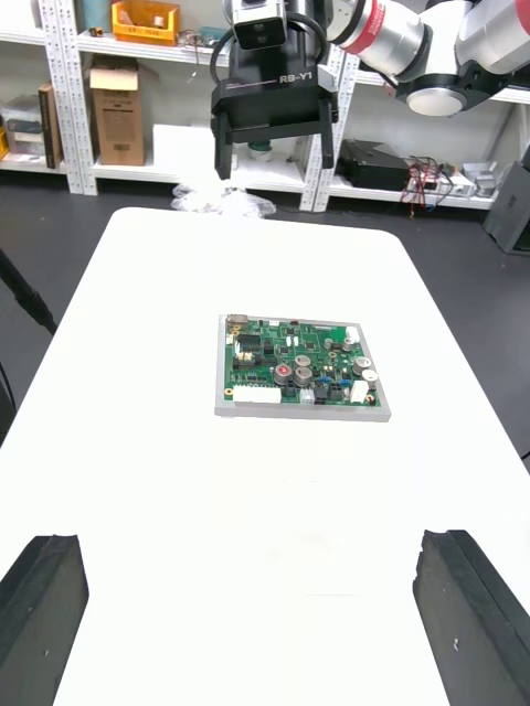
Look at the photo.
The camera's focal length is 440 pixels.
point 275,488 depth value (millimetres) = 573
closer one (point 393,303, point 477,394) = point 477,394
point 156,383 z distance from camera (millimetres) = 684
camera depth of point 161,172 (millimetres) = 2496
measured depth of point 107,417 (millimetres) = 623
